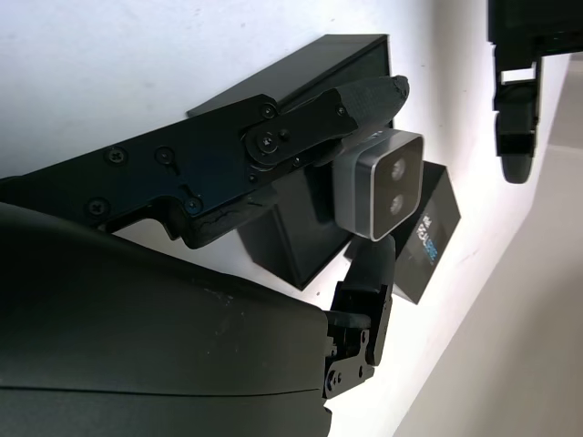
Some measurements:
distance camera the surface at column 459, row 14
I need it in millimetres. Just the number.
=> 280
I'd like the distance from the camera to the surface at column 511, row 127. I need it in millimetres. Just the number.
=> 256
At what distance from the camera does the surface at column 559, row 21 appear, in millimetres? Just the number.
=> 198
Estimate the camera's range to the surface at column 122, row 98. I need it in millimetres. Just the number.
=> 123
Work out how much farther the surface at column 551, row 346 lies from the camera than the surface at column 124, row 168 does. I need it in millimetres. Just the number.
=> 761
